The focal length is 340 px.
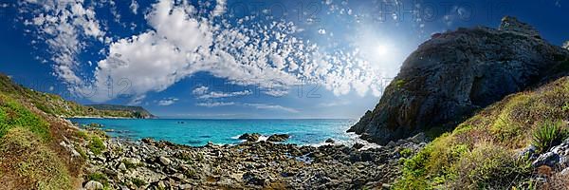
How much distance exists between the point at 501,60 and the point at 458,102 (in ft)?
40.9

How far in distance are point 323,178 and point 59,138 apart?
15.3 meters

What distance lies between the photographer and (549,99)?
1239cm

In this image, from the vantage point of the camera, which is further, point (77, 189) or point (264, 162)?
point (264, 162)

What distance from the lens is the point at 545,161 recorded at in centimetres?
801

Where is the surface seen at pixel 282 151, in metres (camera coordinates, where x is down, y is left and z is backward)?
(6.98, 0.29, -41.59)

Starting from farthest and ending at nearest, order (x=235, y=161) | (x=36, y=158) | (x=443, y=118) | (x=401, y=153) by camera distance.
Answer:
(x=443, y=118)
(x=235, y=161)
(x=401, y=153)
(x=36, y=158)

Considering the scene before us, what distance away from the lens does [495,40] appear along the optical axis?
172 feet

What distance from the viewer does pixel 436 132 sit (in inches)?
1384

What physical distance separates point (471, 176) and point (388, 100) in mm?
44834

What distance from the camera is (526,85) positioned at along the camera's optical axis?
43312 millimetres

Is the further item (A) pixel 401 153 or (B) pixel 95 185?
(A) pixel 401 153

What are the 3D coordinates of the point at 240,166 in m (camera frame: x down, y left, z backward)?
(6.20, 3.82, -29.12)

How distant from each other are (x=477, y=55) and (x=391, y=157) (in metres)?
30.5

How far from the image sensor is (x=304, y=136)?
72.2 m

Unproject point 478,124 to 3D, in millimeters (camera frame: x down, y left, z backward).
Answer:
(1487, -9654, -16734)

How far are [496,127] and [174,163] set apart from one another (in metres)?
20.0

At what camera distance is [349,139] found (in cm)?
5866

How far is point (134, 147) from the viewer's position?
2830 cm

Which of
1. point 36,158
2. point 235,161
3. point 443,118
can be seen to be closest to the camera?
point 36,158

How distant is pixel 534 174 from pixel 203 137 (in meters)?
65.5

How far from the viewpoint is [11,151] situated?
39.9 feet

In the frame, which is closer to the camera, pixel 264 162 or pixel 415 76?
pixel 264 162
